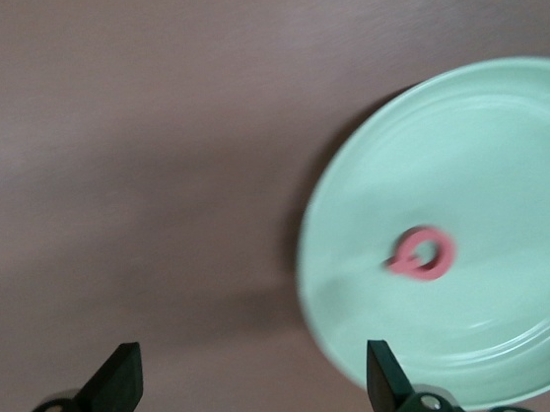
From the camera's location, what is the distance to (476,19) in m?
0.19

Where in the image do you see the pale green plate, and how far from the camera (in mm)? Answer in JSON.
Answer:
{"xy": [474, 169], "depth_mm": 208}

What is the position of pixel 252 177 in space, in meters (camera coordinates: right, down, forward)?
(-0.012, -0.015, 0.211)

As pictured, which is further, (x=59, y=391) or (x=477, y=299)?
(x=59, y=391)

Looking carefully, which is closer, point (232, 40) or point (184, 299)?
point (232, 40)

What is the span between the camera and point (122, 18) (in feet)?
0.62

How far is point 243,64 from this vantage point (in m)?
0.20

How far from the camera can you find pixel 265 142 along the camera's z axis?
206 millimetres

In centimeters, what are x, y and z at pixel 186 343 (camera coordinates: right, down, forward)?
(-5.6, 8.7, 24.1)

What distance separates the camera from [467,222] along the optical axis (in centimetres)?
21.7

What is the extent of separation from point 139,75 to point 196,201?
7.2 centimetres

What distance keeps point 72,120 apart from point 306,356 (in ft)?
0.64

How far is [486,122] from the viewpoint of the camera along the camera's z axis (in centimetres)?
20.0

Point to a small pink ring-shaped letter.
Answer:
(422, 253)

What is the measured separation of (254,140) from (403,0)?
10.1 cm

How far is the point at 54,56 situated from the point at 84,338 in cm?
16.6

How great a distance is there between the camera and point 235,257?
224 mm

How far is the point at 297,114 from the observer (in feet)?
0.66

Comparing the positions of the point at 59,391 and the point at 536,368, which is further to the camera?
the point at 59,391
